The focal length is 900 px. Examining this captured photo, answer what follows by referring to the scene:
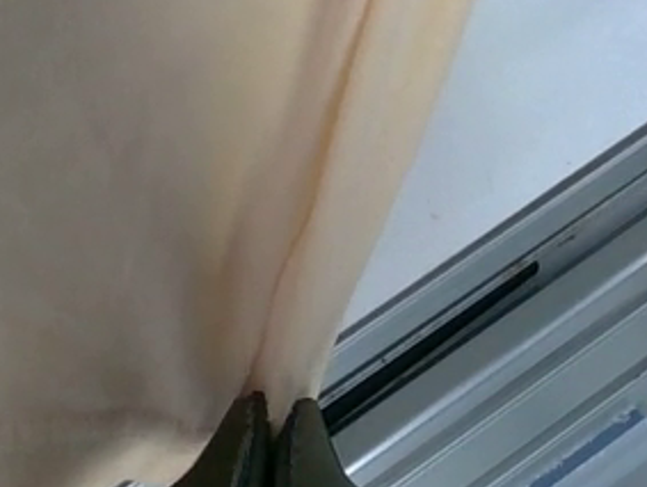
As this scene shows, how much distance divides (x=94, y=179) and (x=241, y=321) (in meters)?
0.036

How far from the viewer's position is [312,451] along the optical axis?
0.113m

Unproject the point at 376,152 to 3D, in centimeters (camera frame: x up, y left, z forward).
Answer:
(1.5, -0.8, 14.7)

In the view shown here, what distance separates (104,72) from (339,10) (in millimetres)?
36

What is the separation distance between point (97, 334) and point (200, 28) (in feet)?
0.168

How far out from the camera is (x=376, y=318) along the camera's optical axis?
182 mm

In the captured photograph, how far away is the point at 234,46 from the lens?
12.6 cm

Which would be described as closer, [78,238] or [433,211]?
[78,238]

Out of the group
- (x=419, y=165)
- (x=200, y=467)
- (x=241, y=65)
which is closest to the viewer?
(x=200, y=467)

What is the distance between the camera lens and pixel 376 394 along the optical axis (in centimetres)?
20.4

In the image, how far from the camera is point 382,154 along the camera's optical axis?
0.484 ft

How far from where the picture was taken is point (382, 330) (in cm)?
18.9

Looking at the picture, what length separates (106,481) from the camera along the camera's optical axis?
0.521 feet

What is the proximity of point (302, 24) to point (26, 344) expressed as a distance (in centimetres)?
6.4

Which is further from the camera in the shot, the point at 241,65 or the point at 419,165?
the point at 419,165

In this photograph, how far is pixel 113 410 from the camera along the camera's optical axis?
0.493 ft

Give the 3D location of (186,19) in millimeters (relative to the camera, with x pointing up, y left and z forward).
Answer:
(30, 18, 120)

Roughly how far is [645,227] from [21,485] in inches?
5.99

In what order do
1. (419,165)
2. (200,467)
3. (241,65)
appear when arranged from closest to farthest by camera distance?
1. (200,467)
2. (241,65)
3. (419,165)

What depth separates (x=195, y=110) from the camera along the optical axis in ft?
0.424

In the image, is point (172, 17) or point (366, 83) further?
point (366, 83)

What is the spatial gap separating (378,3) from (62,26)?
47 mm

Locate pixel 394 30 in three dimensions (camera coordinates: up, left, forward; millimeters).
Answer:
(32, -11, 137)
